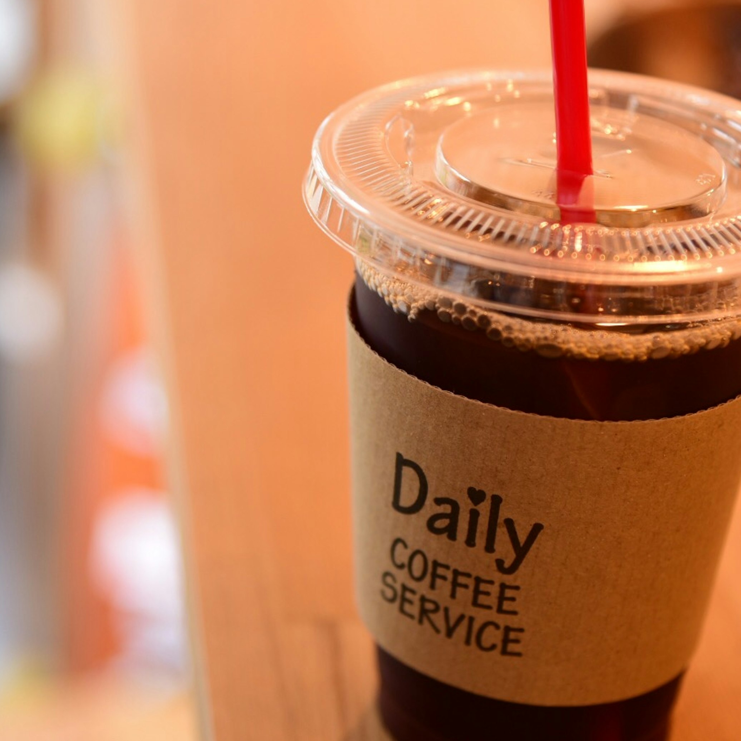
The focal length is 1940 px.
Along the viewing direction, how far away is the kraft paper sleeve? Measure in centimetres.
36.2 centimetres.
Can you estimate how far the plastic lid at x=649, y=198 is from the kraft paper sleeve at x=537, y=536? Measure in centimetres.
6.6 centimetres.
Compute the depth of the point at x=510, y=487 in camera coordinates. Measure in centimetres.
35.7 centimetres.
